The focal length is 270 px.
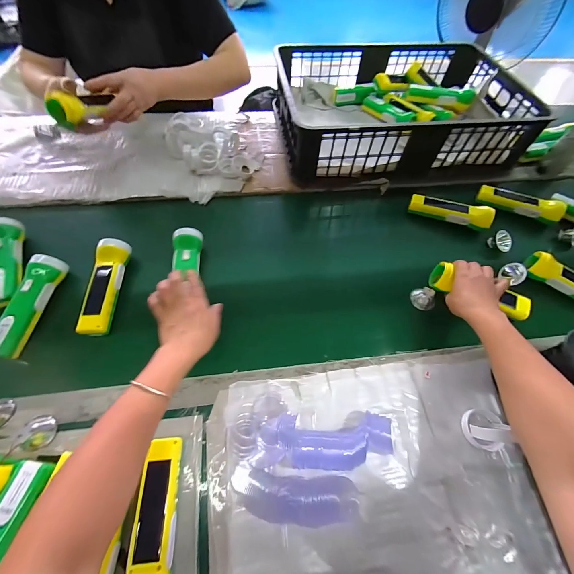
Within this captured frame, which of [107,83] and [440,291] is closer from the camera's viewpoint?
[440,291]

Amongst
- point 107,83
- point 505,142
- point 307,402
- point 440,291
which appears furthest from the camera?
point 505,142

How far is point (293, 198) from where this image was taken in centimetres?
69.1

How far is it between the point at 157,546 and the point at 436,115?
1033mm

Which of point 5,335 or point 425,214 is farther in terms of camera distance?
point 425,214

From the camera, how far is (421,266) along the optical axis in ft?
2.094

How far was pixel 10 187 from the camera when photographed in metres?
0.622

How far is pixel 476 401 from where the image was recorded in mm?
427

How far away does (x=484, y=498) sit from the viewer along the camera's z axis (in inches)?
14.21

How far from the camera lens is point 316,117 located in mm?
792

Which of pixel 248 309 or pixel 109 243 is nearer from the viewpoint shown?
pixel 109 243

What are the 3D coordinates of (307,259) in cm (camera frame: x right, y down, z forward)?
(5.0, -6.8, 67.6)

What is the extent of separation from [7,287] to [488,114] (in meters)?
1.160

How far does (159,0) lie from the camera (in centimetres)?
64.0

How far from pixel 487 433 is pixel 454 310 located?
178 millimetres

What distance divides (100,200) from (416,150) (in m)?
0.718

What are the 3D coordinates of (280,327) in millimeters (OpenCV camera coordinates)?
(-16, 95, 647)

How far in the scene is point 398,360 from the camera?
1.468 feet

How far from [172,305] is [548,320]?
763 millimetres

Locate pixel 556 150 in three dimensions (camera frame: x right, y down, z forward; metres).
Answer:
(0.661, -0.334, 0.672)

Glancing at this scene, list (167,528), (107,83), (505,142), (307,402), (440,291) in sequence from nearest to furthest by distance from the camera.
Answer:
(167,528) < (307,402) < (440,291) < (107,83) < (505,142)

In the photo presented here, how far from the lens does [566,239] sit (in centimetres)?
59.6

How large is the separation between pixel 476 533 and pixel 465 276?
34.5cm
